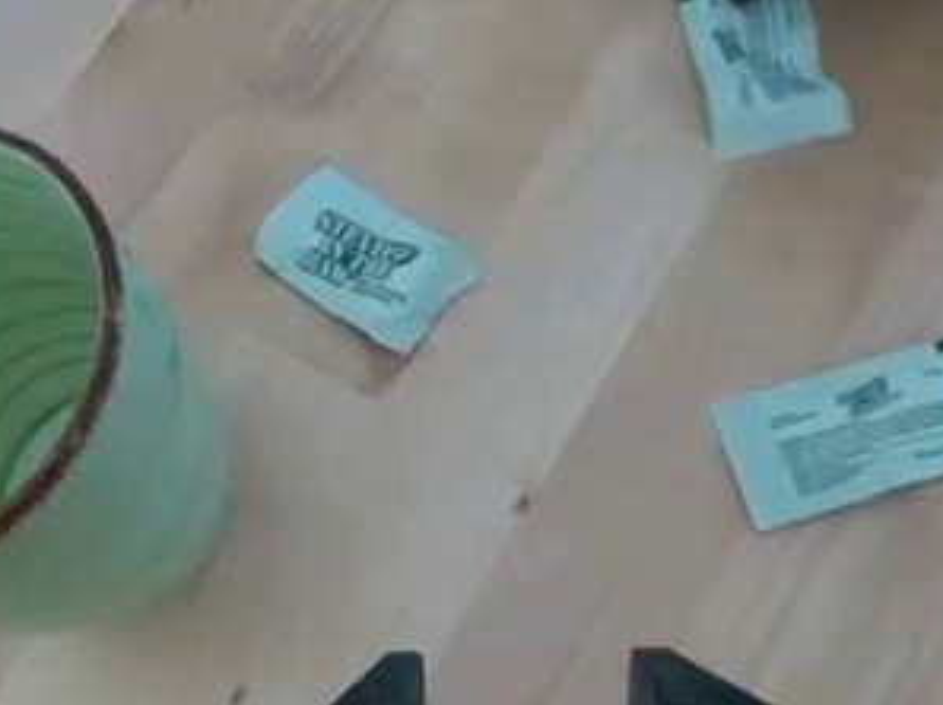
- the white-and-green Stevia packet seen at (357, 255) real width (centimeters): 3.4
